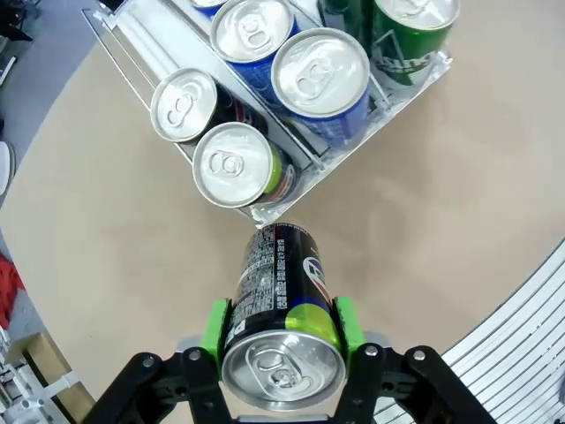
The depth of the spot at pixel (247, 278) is 15.1 cm.
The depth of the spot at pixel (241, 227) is 32.3 cm.
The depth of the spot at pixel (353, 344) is 11.1 cm.
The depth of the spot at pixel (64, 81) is 148.0 cm.
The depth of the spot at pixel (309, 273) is 15.1 cm.
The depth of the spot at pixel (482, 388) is 27.2 cm.
